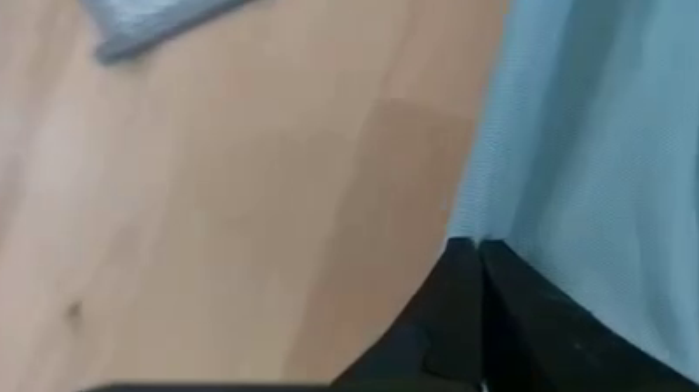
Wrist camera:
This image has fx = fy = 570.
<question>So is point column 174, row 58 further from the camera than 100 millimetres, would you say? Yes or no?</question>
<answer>yes</answer>
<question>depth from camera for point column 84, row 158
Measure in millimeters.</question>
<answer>176 millimetres</answer>
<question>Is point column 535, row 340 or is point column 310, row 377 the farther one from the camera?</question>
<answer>point column 310, row 377</answer>
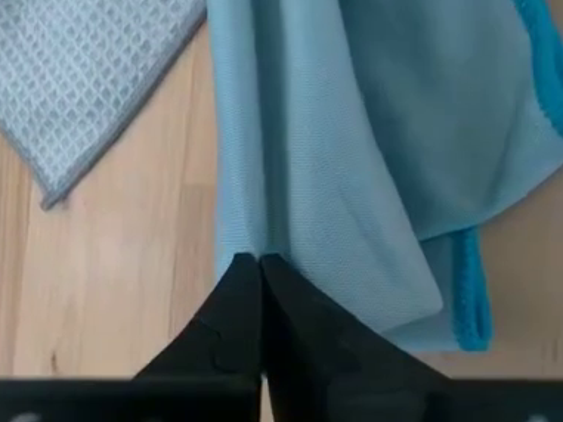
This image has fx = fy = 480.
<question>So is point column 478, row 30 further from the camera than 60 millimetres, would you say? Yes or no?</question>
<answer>yes</answer>
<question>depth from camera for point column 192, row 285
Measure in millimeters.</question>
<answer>186 millimetres</answer>
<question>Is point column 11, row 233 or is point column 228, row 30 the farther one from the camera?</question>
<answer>point column 11, row 233</answer>
